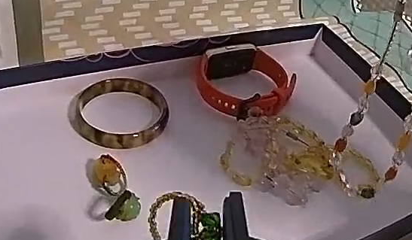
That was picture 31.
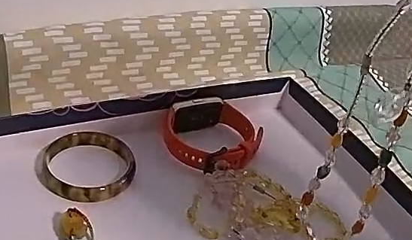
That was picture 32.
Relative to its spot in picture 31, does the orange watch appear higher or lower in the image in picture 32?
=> Lower
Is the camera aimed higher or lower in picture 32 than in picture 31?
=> Higher
